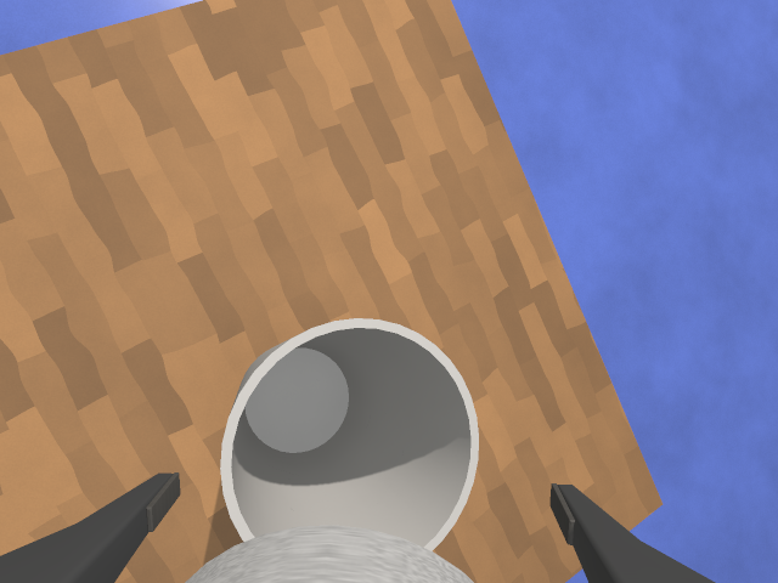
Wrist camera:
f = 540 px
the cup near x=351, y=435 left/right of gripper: Left.
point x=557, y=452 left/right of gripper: Right.
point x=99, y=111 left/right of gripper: Left.
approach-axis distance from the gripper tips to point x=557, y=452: 16.8 centimeters.
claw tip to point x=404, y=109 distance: 21.7 centimeters.
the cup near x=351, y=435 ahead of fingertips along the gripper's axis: 10.8 centimeters.
